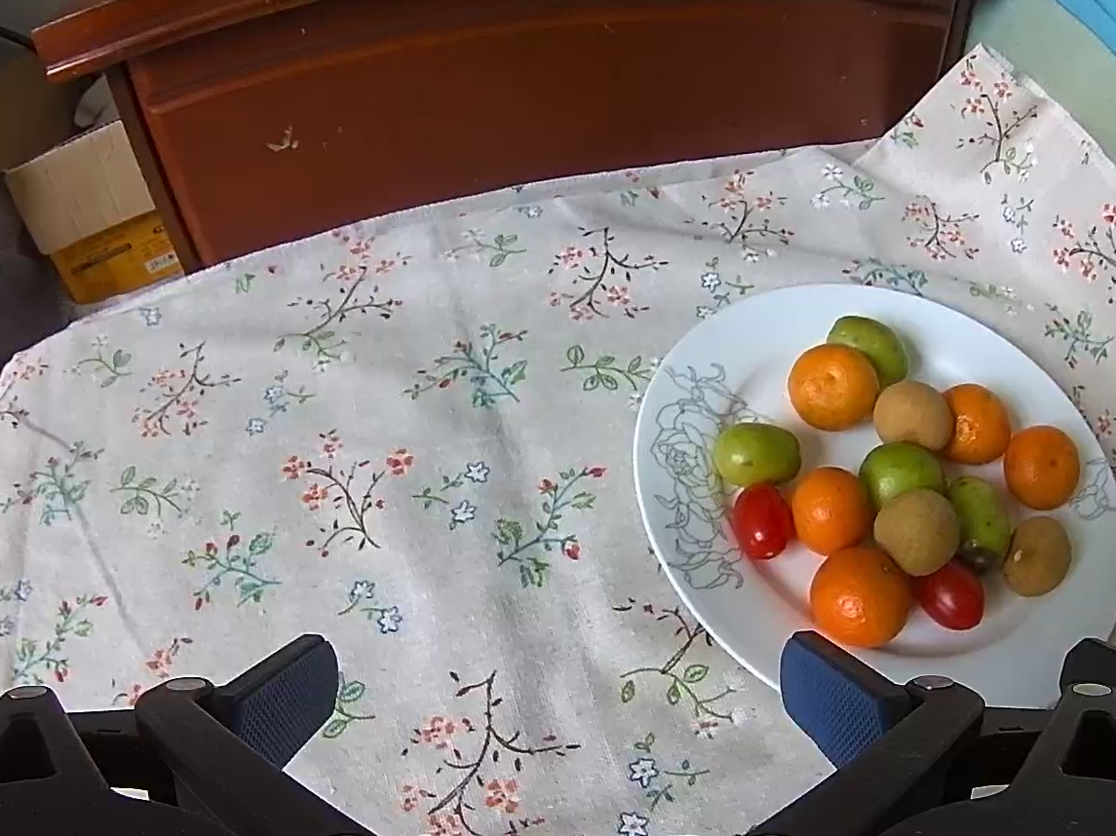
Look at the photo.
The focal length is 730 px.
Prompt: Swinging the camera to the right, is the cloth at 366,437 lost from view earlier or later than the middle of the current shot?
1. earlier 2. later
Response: 1

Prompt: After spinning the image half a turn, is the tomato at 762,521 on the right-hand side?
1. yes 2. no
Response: 2

